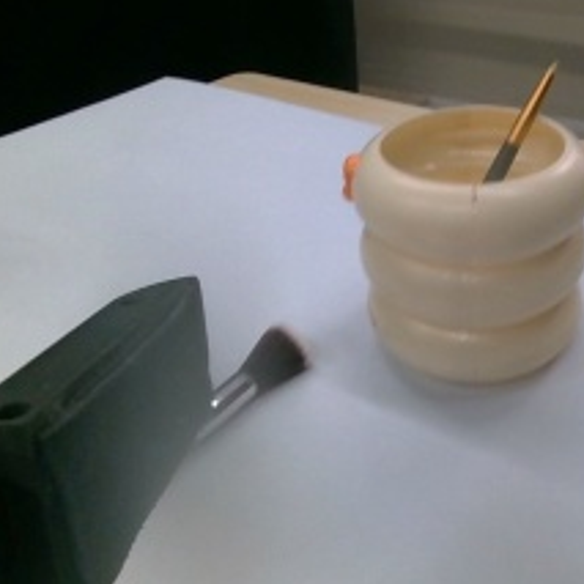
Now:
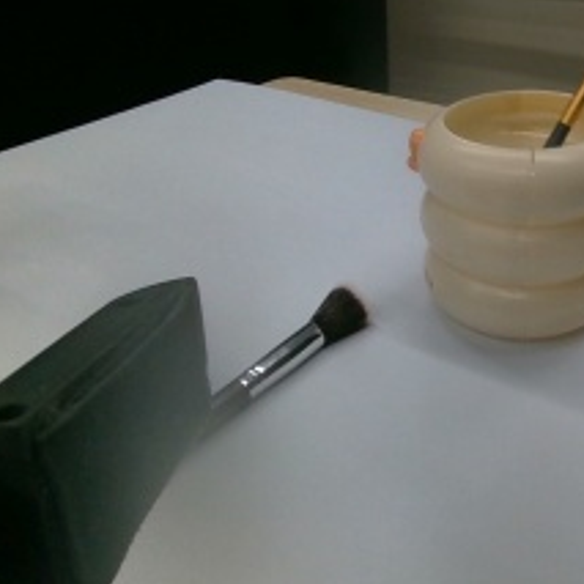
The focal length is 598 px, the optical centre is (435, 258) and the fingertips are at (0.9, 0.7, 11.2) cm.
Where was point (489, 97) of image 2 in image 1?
[432, 115]
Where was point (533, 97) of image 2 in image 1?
[482, 113]
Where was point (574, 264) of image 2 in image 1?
[526, 305]
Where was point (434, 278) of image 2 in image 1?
[377, 316]
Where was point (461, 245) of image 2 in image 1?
[403, 285]
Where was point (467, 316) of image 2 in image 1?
[414, 358]
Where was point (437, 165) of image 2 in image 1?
[373, 199]
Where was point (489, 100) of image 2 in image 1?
[432, 118]
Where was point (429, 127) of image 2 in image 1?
[364, 154]
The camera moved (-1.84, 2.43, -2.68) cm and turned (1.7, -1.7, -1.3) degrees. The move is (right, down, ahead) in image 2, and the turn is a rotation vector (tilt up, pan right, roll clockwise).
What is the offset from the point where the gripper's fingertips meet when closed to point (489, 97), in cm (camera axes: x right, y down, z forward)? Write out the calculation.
In image 1: (432, 115)
Lens distortion: small
With the camera's turn undone = (432, 115) rotated by (-1.7, 1.7, 1.3) degrees = (453, 134)
Disparity in y = 134 - 97 = 37 px
Pixels from centre = 134 - 258 = -124 px
Depth = (focal length * move down - pixels from centre * move ahead) / disparity = (598 * 2.43 - (-124) * (-2.68)) / 37 = (1453.14 - 332.32) / 37 = 1120.82 / 37 = 30.3 cm
Right of the camera = (x - centre x) * depth / focal length = (489 - 435) * 30.3 / 598 = 2.7 cm
Down from the camera = (y - centre y) * depth / focal length = (97 - 258) * 30.3 / 598 = -8.2 cm
From the fingertips = (right, down, depth) - fingertips = (2.7, -8.2, 30.3) - (0.9, 0.7, 11.2) = (1.8, -8.9, 19.1) cm
Between the fingers? no
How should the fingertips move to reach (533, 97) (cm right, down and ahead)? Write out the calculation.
In image 1: (482, 113)
Lens distortion: small
With the camera's turn undone = (482, 113) rotated by (-1.7, 1.7, 1.3) degrees = (503, 133)
Disparity in y = 133 - 97 = 36 px
Pixels from centre = 133 - 258 = -125 px
Depth = (focal length * move down - pixels from centre * move ahead) / disparity = (598 * 2.43 - (-125) * (-2.68)) / 36 = (1453.14 - 335) / 36 = 1118.14 / 36 = 31.1 cm
Right of the camera = (x - centre x) * depth / focal length = (533 - 435) * 31.1 / 598 = 5.1 cm
Down from the camera = (y - centre y) * depth / focal length = (97 - 258) * 31.1 / 598 = -8.4 cm
From the fingertips = (right, down, depth) - fingertips = (5.1, -8.4, 31.1) - (0.9, 0.7, 11.2) = (4.2, -9.1, 19.9) cm
Between the fingers? no
